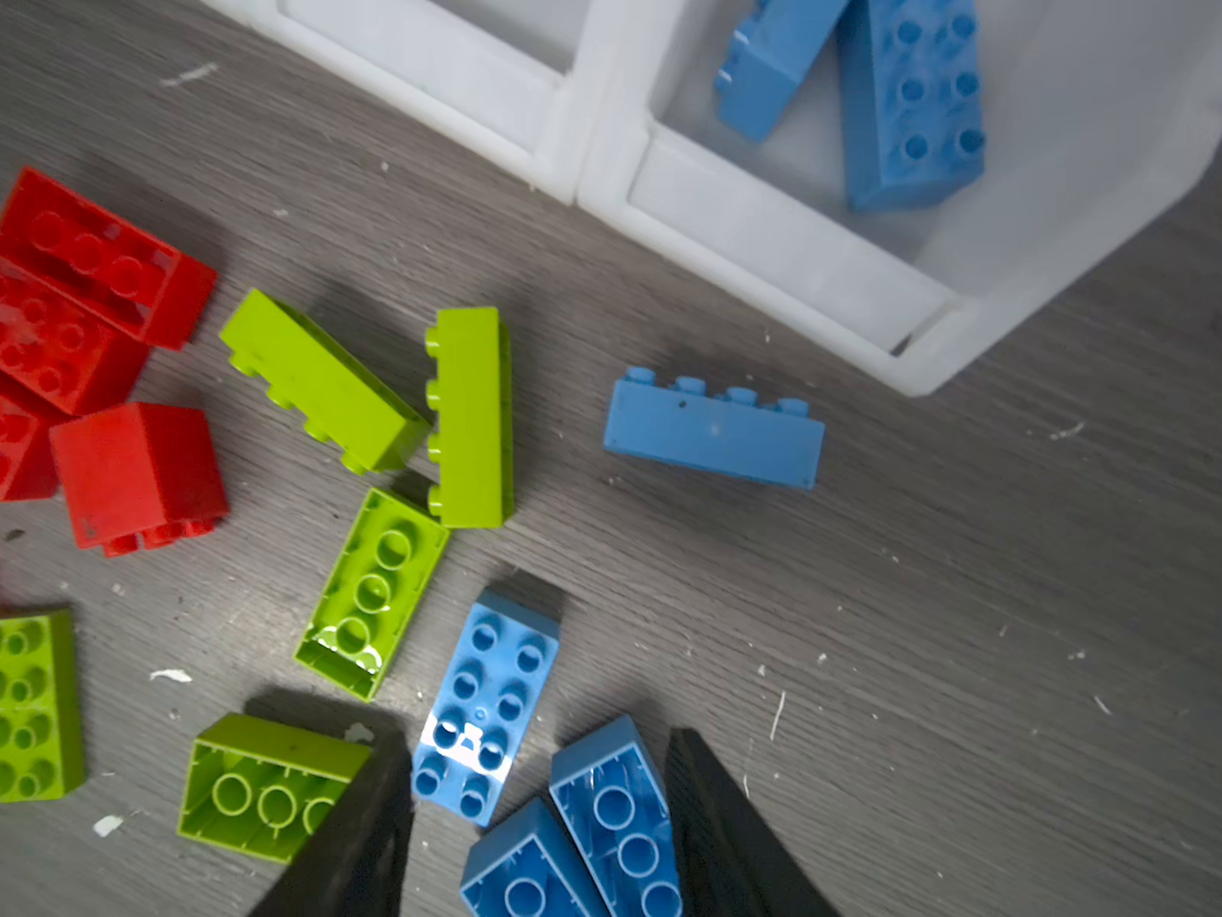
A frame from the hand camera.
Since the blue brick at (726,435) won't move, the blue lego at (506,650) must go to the right in the image to meet it.
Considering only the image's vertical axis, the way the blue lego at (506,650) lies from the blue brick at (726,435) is down.
